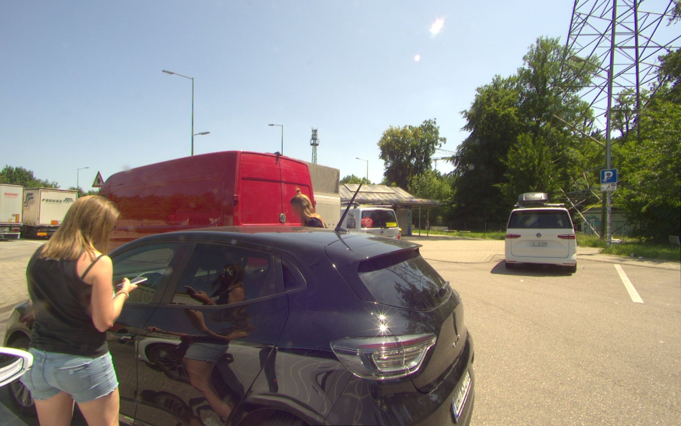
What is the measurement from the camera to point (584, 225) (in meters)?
38.6

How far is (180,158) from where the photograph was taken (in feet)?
19.6

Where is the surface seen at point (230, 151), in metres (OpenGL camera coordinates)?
(-1.63, 0.97, -5.14)

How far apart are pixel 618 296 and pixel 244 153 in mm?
7528

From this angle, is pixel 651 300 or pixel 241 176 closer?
pixel 241 176

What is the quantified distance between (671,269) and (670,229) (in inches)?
800

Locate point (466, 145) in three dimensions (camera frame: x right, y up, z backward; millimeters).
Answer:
(18423, 10471, -50927)

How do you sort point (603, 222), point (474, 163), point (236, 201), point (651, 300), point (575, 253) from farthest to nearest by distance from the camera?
point (474, 163)
point (603, 222)
point (575, 253)
point (651, 300)
point (236, 201)

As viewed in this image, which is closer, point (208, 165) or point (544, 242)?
point (208, 165)

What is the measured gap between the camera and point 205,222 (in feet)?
17.0

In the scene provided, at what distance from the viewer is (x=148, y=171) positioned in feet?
21.2

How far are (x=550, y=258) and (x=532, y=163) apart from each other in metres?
25.2

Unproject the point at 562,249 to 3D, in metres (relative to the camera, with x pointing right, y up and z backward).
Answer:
(6.16, -0.79, -9.68)

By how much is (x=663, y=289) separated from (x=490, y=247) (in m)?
11.5

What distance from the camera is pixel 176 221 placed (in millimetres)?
5683

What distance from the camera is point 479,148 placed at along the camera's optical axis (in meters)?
49.3

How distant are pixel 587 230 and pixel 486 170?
49.1ft

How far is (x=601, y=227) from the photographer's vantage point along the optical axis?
1410 inches

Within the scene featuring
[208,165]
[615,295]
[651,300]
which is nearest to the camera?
[208,165]

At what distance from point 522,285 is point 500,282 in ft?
1.68

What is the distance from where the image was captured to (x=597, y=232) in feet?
118

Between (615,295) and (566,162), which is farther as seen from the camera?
(566,162)

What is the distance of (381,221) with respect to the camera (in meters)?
12.5
